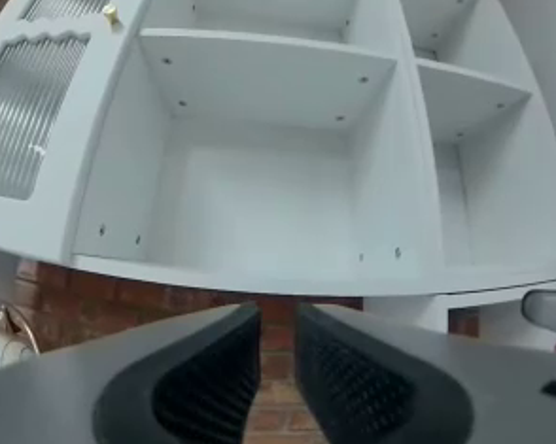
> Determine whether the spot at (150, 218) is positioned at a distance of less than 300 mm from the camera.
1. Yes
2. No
2.
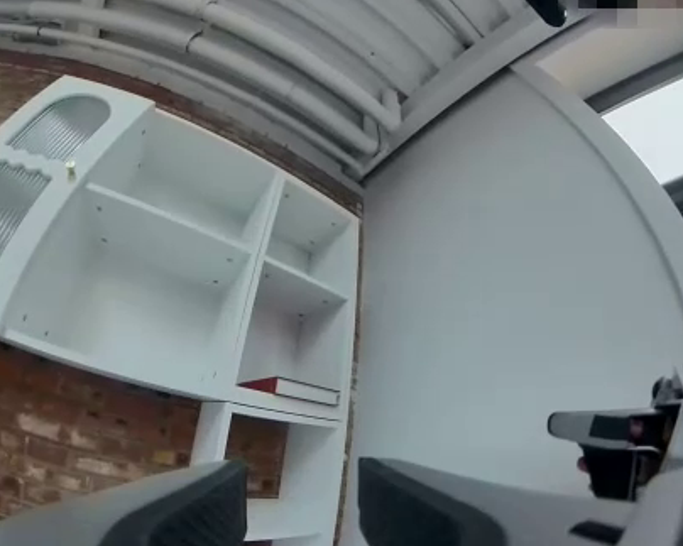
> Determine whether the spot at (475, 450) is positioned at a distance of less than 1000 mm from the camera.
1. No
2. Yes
2.
